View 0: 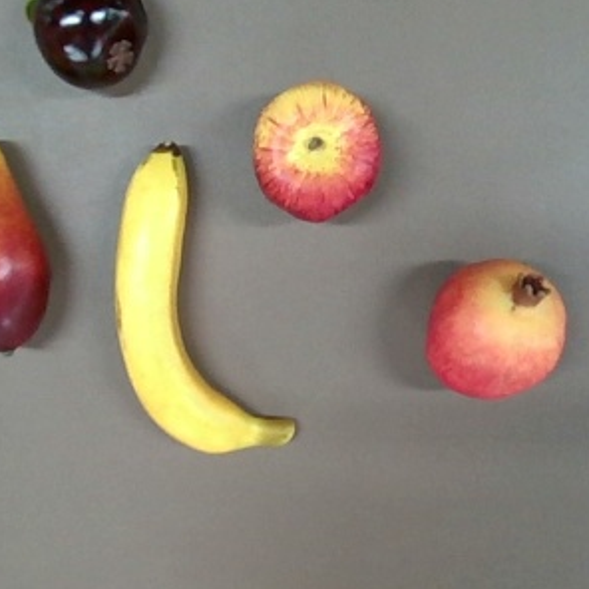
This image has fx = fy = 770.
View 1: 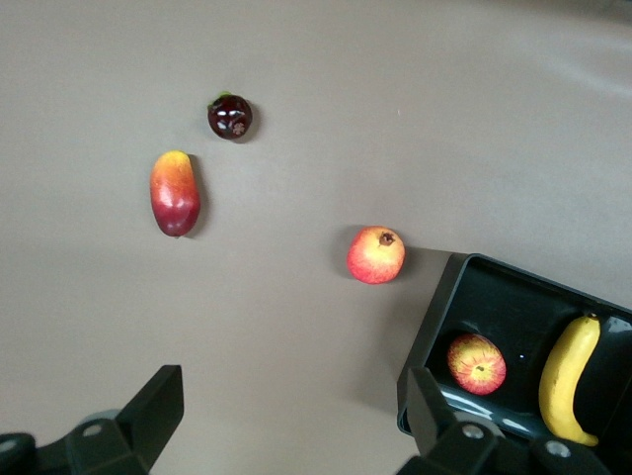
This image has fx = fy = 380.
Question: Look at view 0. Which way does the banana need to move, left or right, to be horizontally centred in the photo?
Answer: right

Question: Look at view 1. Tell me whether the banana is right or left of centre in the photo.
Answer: right

